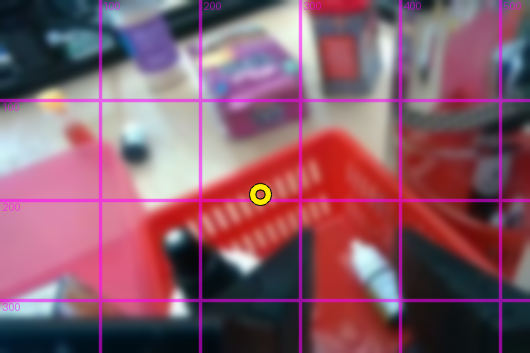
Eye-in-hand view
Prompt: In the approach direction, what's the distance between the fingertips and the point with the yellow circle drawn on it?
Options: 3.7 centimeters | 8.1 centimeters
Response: 8.1 centimeters

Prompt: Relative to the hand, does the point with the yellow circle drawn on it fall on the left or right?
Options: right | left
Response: left

